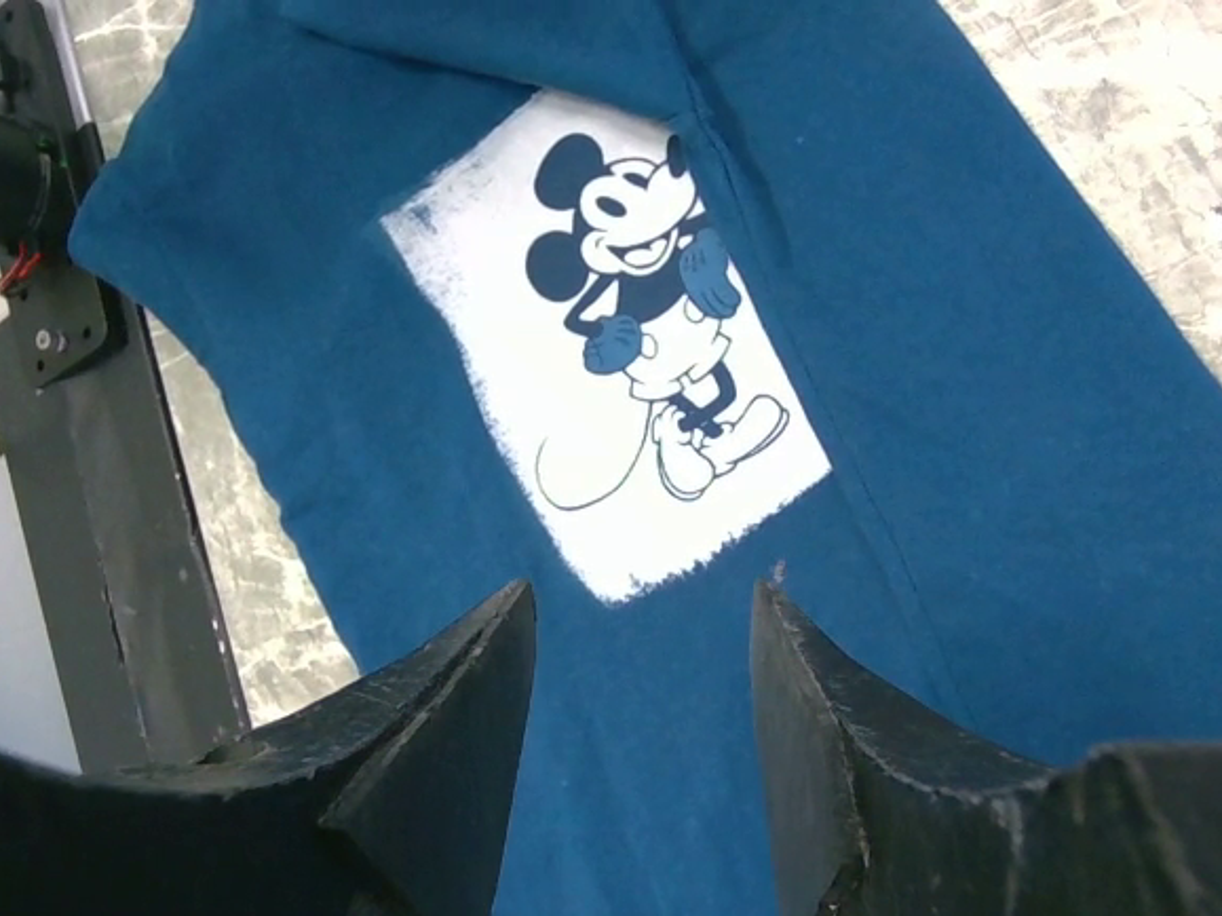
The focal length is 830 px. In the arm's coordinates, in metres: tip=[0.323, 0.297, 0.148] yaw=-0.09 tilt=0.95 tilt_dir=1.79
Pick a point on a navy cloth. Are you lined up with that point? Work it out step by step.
Navy cloth: at (1043, 528)
Where the gripper would land, going straight down: (814, 564)
Offset right in the image ~ 0.068 m
Offset up in the image ~ 0.013 m
Image right, in the arm's axes = (cos(yaw), sin(yaw)) = (cos(-0.09), sin(-0.09)) = (0.996, -0.090)
Image up, in the arm's axes = (-sin(yaw), cos(yaw)) = (0.090, 0.996)
Move = offset right * image right + offset up * image up = 0.068 * (0.996, -0.090) + 0.013 * (0.090, 0.996) = (0.069, 0.007) m
New position = tip + move = (0.323, 0.297) + (0.069, 0.007) = (0.392, 0.304) m
Length of the move = sqrt(0.069**2 + 0.007**2) = 0.069 m
Lined up (within 0.02 m)? 0.069 >= 0.02, so no
